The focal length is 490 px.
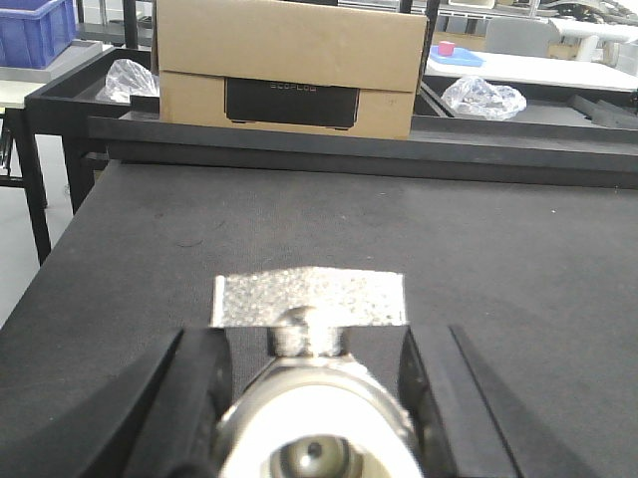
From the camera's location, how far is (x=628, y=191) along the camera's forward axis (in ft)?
3.193

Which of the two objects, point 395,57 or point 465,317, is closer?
point 465,317

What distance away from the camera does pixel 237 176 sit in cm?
87.2

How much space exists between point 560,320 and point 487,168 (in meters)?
0.392

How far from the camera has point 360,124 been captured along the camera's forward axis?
2.954 ft

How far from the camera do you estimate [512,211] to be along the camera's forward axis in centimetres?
86.0

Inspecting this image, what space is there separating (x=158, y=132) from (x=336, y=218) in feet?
1.120

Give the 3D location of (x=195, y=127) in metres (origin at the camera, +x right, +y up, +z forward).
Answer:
(-0.191, 0.153, 0.846)

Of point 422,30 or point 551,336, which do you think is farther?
point 422,30

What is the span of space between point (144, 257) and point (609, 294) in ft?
2.058

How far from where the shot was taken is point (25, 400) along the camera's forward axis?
44.4 cm

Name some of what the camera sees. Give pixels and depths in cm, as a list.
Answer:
- valve (317,412): 8.5 cm
- cardboard box (290,60): 83.5 cm

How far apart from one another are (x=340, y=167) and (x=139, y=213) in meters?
0.368

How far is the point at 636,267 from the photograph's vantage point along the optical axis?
744 millimetres

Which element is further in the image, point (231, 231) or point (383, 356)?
point (231, 231)

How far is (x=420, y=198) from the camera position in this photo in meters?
0.867

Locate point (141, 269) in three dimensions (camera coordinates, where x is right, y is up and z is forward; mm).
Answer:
(-209, -66, 622)

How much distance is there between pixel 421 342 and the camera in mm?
97
